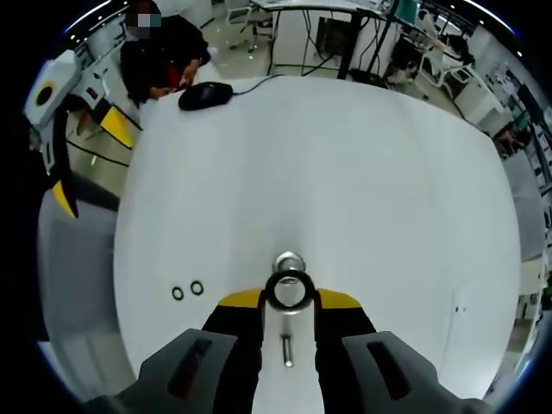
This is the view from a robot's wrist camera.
- the black mouse at 204,94 depth value: 10 in
- the large washer at 289,291 camera range: 8 in
- the black mouse at 204,94 → the large washer at 289,291 length: 13 in
- depth at the spot at 328,231: 8 in
- the spot at 291,286 camera depth: 8 in
